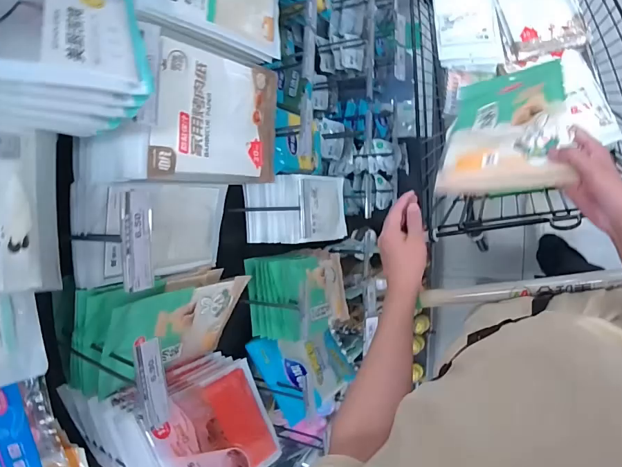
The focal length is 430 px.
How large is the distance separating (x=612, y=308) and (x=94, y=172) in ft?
2.277

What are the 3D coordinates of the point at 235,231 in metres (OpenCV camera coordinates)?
(-0.146, -0.005, 0.819)

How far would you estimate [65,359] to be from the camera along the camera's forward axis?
0.624m

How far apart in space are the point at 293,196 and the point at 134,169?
36.5 cm

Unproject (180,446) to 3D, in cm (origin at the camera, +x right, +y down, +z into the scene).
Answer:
(-21.4, 32.1, 57.8)

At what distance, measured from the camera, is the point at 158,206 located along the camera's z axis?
631 millimetres

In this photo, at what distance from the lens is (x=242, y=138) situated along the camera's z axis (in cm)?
64.8

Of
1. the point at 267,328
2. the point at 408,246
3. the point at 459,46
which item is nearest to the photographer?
the point at 408,246

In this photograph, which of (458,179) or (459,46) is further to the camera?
(459,46)

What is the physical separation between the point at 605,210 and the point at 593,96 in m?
0.530

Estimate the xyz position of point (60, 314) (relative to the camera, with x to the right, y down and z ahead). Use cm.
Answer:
(-42.7, 12.7, 61.7)

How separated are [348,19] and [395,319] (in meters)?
0.862

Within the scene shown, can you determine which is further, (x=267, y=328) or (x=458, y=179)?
(x=267, y=328)

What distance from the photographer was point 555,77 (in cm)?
51.6

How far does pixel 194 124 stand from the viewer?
0.555 meters

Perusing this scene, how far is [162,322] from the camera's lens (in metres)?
0.587

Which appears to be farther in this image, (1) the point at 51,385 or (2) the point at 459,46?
(2) the point at 459,46

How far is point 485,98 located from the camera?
23.76 inches

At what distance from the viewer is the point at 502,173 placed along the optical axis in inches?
18.53

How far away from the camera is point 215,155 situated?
1.943 feet

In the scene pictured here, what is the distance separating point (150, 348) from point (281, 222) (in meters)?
0.427

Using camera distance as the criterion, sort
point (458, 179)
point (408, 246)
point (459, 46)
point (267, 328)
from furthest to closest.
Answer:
point (459, 46) > point (267, 328) > point (408, 246) > point (458, 179)

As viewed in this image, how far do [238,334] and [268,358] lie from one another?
0.271 ft
